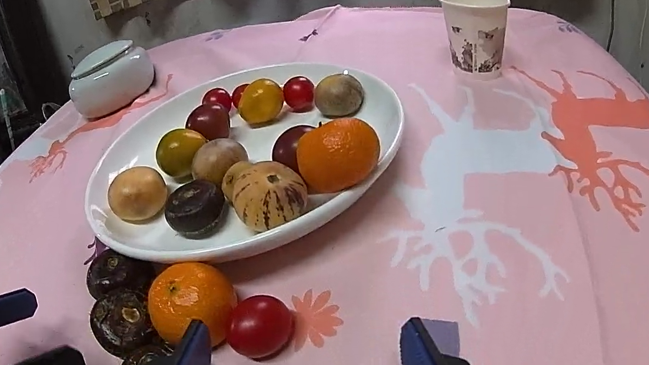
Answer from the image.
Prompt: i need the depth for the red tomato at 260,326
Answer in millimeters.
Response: Roughly 160 mm.

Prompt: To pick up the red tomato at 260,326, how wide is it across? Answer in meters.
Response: About 0.031 m across.

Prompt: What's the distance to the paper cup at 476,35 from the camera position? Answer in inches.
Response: The paper cup at 476,35 sits about 10.8 in away.

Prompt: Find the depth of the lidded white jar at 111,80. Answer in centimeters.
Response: Around 42.2 cm.

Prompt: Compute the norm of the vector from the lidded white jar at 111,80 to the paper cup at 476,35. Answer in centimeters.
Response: ~45.8 cm

